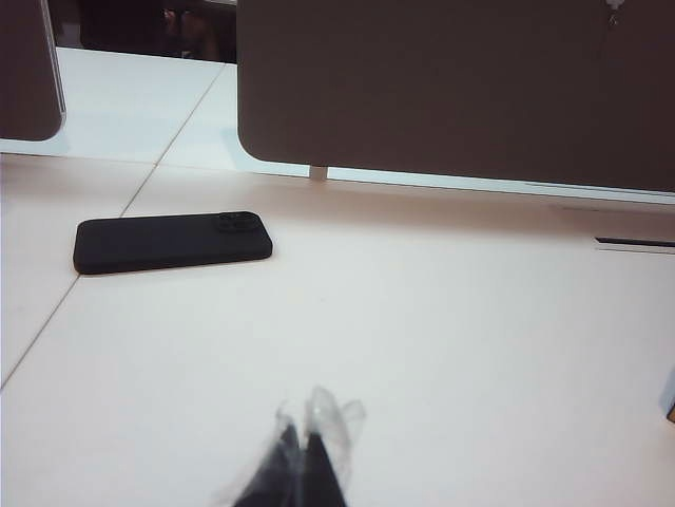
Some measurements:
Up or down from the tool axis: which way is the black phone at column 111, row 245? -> down
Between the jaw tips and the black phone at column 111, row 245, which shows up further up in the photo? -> the black phone at column 111, row 245
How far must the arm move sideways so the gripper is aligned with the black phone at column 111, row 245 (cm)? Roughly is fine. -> left by 19 cm
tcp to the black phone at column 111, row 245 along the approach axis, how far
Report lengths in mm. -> approximately 292 mm
